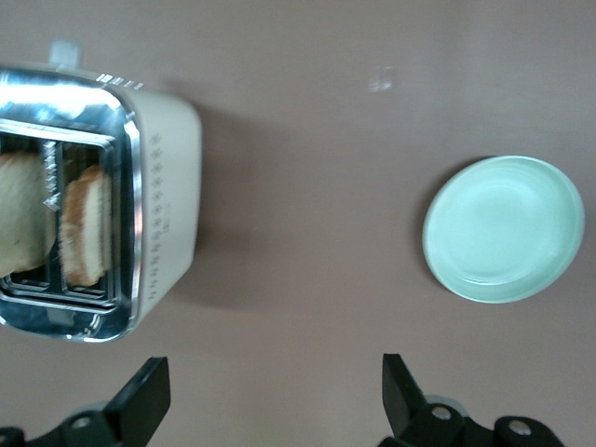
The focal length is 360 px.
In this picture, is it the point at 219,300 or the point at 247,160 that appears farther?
the point at 219,300

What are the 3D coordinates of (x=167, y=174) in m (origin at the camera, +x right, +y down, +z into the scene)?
(-0.130, -0.051, 0.349)

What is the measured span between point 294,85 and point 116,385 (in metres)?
0.533

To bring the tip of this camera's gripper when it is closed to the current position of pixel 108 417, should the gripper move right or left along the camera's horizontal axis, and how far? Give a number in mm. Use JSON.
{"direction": "left", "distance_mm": 49}

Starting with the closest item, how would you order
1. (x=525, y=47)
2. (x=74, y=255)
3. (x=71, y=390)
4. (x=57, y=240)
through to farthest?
(x=74, y=255) → (x=57, y=240) → (x=525, y=47) → (x=71, y=390)

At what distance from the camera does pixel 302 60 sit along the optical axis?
438 mm

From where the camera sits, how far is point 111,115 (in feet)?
0.937

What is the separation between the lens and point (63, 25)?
0.436 meters

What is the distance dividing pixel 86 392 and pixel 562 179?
762 millimetres

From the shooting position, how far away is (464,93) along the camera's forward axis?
0.441 m

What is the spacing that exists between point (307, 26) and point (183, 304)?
16.11 inches

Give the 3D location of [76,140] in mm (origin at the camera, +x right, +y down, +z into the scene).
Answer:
(-183, -71, 292)

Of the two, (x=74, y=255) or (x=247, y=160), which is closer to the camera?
(x=74, y=255)

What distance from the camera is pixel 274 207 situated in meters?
0.487

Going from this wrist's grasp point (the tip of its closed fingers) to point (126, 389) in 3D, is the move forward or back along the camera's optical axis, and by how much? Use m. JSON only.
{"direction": "back", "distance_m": 0.043}

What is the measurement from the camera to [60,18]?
43.4 cm

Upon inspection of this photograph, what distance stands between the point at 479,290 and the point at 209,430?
479mm

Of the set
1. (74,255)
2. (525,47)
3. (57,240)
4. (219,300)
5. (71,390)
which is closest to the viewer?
(74,255)

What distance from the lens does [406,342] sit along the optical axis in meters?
0.534

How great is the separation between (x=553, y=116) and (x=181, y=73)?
1.531ft

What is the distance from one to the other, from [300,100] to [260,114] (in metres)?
0.053

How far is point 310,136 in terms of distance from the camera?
46.1 cm

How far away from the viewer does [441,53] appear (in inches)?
16.94

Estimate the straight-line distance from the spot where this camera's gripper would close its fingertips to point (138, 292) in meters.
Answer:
0.223

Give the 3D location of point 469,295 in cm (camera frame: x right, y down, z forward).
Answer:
(23.1, 9.3, 49.1)

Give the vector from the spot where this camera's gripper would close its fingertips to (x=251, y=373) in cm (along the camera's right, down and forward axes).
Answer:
(-6.6, 16.5, 39.5)

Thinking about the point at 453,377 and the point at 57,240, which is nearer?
the point at 57,240
